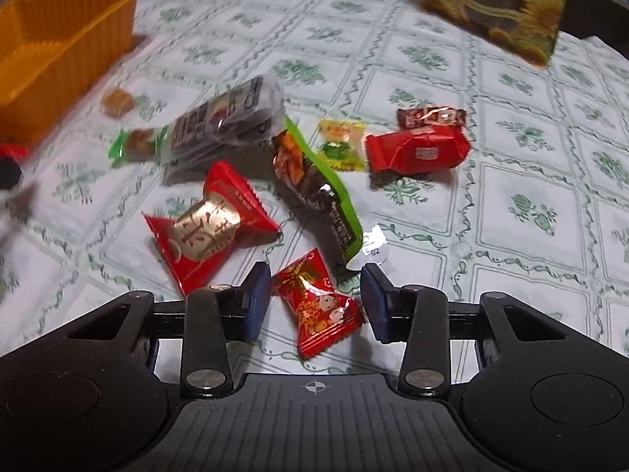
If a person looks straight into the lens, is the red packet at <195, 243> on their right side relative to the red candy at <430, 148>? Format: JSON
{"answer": "yes"}
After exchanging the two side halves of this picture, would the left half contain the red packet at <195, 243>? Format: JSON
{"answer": "no"}
